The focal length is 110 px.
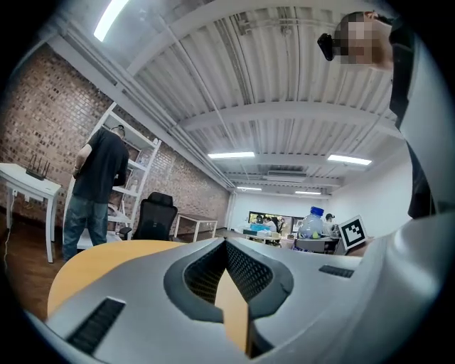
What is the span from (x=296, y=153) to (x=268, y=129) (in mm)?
1255

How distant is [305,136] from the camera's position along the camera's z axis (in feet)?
6.670

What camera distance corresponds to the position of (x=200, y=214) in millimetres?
3887

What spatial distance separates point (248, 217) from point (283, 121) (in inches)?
176.02

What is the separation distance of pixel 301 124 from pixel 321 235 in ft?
7.733

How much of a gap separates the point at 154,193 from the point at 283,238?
5.634m

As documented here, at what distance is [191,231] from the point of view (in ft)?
11.021

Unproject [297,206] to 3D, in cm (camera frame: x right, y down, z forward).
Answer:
(328.9, 116.6, 447.3)

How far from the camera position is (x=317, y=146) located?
2.164m

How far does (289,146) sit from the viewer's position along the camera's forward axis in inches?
98.59

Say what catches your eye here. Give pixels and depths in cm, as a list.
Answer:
- bottle (312,221): 24.3 cm

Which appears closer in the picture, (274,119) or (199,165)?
(274,119)

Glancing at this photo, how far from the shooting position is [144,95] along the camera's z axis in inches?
51.45

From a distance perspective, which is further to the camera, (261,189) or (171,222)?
(261,189)

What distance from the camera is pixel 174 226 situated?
105.39 inches

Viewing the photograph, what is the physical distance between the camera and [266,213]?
4878 millimetres

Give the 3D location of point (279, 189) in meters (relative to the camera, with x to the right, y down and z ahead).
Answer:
(2.441, 0.333, 4.798)
